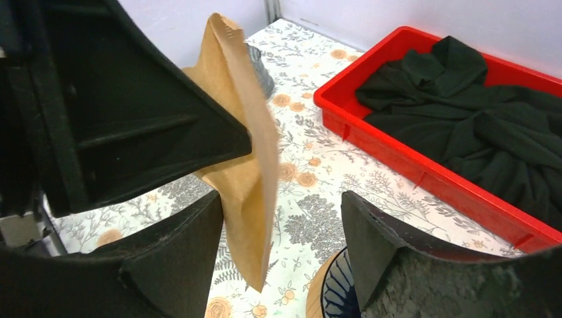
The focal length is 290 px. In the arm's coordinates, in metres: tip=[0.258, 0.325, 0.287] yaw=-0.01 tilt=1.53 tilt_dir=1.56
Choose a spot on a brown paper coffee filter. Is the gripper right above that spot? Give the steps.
Brown paper coffee filter: pixel (242, 178)
Spot straight below the gripper: (282, 197)
Error right in the image: about -0.017 m
Error up in the image: about 0.001 m
Image right, in the arm's axes = (cos(yaw), sin(yaw)) = (cos(-0.01), sin(-0.01)) = (1.000, -0.010)
Image up, in the arm's axes = (-sin(yaw), cos(yaw)) = (0.010, 1.000)
Move = error right * image right + error up * image up = -0.017 * (1.000, -0.010) + 0.001 * (0.010, 1.000) = (-0.017, 0.001) m
Target = tip + move = (0.258, 0.325) + (-0.017, 0.001) = (0.241, 0.326) m
Length of the move = sqrt((-0.017)^2 + 0.001^2) = 0.017 m
Lined up (within 0.02 m)? 0.017 < 0.02, so yes
